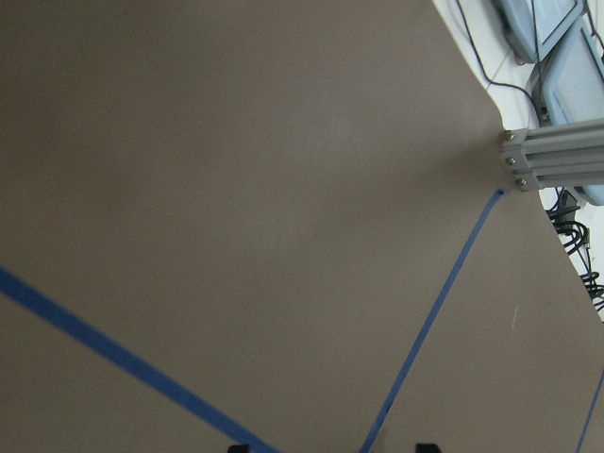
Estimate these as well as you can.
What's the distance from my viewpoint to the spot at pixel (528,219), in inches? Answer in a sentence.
Looking through the camera, the spot at pixel (528,219) is about 20.3 inches away.
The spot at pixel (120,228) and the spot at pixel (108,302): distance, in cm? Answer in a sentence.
Going straight from the spot at pixel (120,228) to the spot at pixel (108,302) covers 4.1 centimeters.
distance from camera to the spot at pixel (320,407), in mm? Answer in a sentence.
From the lens, the spot at pixel (320,407) is about 329 millimeters away.
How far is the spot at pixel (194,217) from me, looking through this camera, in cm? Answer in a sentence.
The spot at pixel (194,217) lies at roughly 27.2 centimeters from the camera.
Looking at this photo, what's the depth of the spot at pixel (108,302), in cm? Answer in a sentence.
Relative to the camera, the spot at pixel (108,302) sits at a depth of 24.2 centimeters.
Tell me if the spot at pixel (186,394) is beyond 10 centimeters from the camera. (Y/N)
Y.
